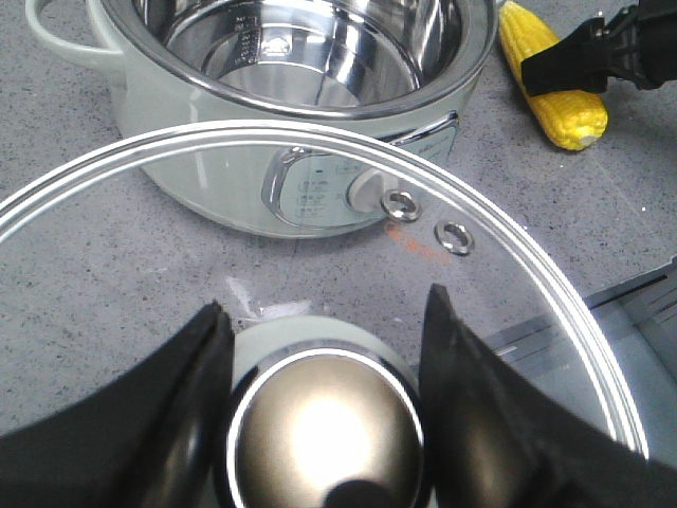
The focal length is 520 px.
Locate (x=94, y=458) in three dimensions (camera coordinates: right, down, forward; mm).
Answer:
(-29, 27, 63)

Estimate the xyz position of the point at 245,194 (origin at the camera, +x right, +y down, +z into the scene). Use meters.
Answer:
(-0.054, -0.021, 0.299)

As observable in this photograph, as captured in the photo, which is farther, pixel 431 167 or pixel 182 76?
pixel 182 76

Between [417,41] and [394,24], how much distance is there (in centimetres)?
2.8

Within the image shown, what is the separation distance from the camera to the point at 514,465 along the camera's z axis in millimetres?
75

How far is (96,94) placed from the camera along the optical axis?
41.2 cm

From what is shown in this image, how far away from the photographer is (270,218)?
1.045ft

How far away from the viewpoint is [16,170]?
0.362 metres

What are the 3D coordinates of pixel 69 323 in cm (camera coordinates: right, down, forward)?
(-16.1, 5.5, 31.2)

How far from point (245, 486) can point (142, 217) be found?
0.299 meters

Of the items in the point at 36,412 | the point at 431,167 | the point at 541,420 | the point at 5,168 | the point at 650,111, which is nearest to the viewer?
the point at 541,420

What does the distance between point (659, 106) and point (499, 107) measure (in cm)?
18.0

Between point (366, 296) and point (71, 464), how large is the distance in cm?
30.3

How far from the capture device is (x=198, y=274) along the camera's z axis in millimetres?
343

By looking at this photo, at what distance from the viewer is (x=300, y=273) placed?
35.9 centimetres

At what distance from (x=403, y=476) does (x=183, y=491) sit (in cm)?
3.8

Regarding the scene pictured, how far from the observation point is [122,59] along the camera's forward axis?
0.895 ft

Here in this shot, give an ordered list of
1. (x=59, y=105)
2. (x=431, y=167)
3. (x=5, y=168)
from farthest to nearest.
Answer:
1. (x=59, y=105)
2. (x=5, y=168)
3. (x=431, y=167)

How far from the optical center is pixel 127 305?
0.324m

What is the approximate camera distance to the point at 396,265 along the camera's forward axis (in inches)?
14.86

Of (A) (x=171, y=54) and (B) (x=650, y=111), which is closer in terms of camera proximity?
(A) (x=171, y=54)

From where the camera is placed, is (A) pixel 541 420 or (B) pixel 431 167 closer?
(A) pixel 541 420

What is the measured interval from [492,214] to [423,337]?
0.084 m
